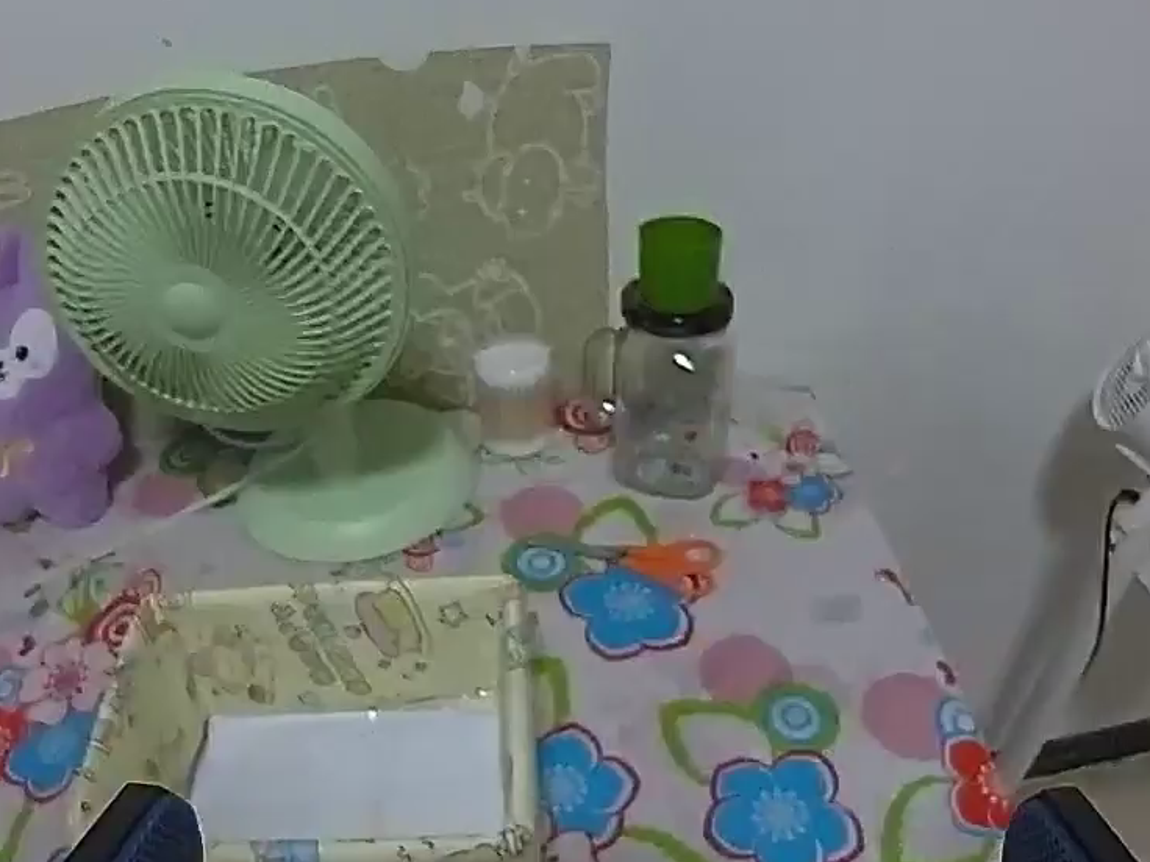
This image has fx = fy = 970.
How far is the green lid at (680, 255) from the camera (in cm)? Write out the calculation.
Actual span ~ 6.1 cm
Opposite edges: (680, 216), (680, 313)
Span in the image = 313 - 216 = 97 px
Depth = focal length * actual span / span in the image = 970 * 6.1 / 97 = 61.0 cm
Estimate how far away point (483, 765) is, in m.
0.489
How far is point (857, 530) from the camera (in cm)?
64.4
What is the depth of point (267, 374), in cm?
49.0
